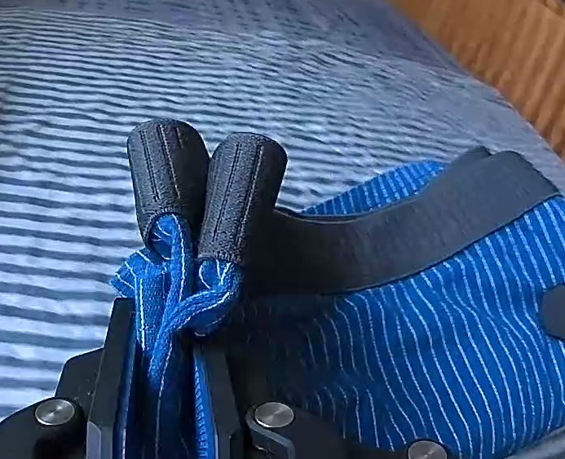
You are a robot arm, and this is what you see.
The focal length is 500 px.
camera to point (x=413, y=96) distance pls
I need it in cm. About 85.5 cm.
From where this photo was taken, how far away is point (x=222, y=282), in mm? About 105 mm.
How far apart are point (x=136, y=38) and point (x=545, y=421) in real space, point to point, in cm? About 75.4 cm.
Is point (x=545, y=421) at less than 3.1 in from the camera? No.
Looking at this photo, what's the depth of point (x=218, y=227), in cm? About 11.1 cm.
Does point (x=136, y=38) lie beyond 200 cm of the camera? No.
